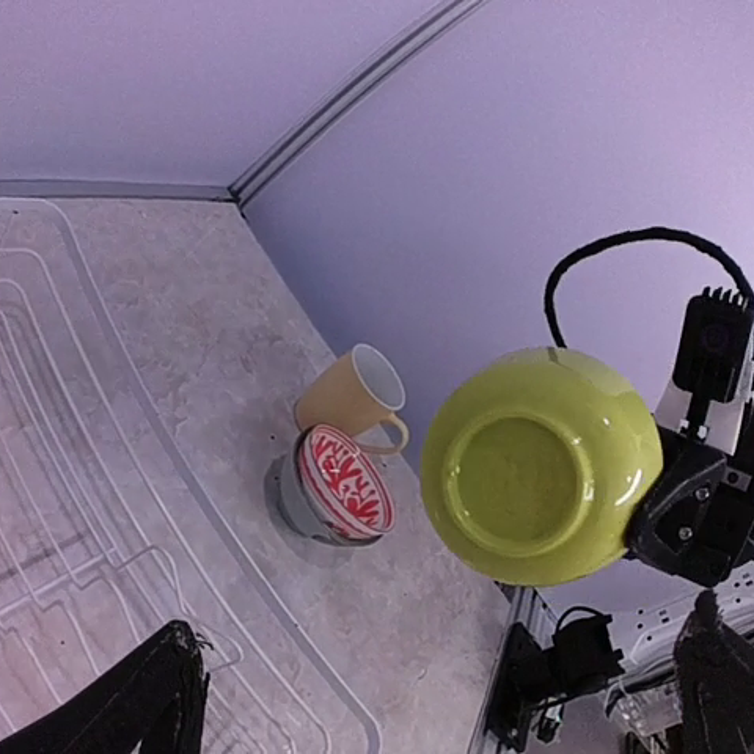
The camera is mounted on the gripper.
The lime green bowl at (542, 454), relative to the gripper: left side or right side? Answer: right
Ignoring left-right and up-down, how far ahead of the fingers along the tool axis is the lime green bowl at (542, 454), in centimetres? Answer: 10.7
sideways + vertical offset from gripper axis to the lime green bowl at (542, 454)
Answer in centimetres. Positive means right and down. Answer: (4.1, 2.8)
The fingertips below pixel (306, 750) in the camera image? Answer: no
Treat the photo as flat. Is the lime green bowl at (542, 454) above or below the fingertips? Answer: above
